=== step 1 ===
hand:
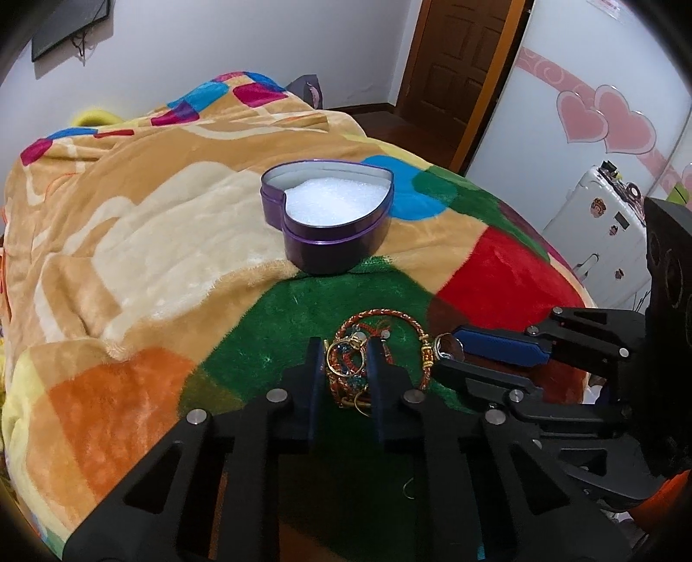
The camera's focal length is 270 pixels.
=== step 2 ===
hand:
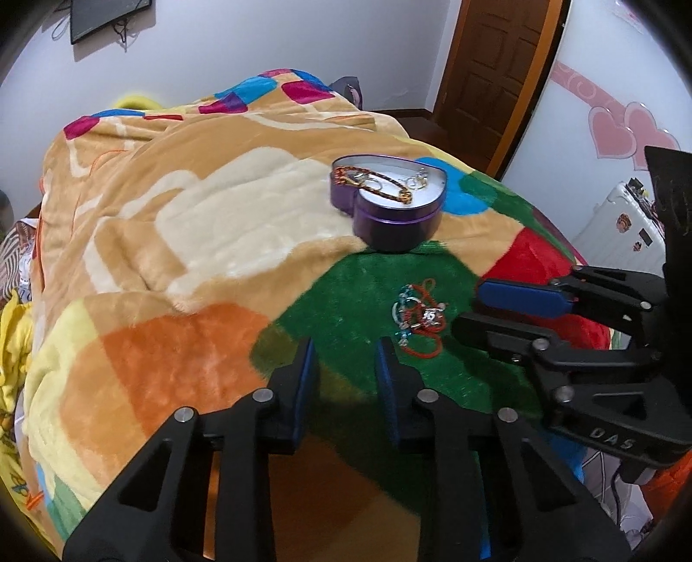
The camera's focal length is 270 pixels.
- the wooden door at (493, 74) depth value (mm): 1166
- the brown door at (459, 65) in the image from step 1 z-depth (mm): 1208
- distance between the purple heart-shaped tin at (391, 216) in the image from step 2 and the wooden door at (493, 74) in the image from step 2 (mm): 1912
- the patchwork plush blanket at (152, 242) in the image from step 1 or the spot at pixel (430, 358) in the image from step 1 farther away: patchwork plush blanket at (152, 242) in the image from step 1
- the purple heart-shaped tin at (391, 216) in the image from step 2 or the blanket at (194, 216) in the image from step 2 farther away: blanket
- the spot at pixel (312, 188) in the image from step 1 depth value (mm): 201
